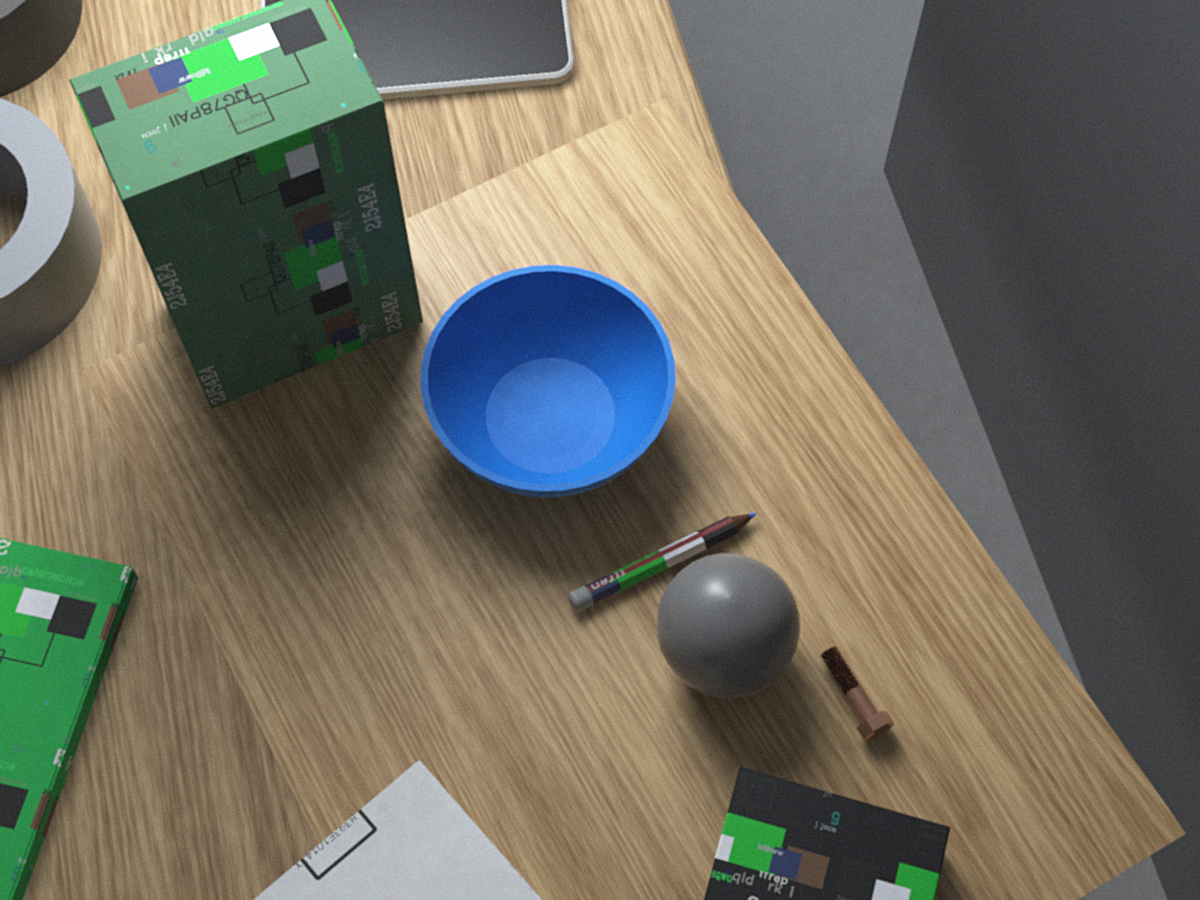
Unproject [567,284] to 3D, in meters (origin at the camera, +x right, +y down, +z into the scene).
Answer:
(-0.014, -0.071, 0.781)

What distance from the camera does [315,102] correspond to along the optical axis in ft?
2.18

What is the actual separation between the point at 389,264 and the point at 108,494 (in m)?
0.16

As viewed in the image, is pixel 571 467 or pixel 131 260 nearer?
pixel 571 467

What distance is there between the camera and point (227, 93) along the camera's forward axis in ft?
2.18

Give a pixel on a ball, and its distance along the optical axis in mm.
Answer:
(728, 625), 693 mm

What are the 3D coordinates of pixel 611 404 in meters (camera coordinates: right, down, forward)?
(0.005, -0.020, 0.790)

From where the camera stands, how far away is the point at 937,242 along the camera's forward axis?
1.69m

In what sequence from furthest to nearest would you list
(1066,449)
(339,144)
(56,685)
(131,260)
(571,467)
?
(1066,449) > (131,260) > (571,467) > (56,685) > (339,144)

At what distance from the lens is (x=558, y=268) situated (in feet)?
2.54

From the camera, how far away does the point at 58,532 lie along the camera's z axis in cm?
76.9

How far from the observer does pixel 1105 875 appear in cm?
70.7

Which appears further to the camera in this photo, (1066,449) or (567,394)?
(1066,449)

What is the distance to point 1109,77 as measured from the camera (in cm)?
124.1

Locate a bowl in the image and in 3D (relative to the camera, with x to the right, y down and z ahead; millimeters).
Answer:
(548, 380), at (-22, -30, 795)

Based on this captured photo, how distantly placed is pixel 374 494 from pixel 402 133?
185 mm

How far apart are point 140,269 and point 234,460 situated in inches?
4.25

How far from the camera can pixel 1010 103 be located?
4.689 feet

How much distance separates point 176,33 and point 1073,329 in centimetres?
78.4
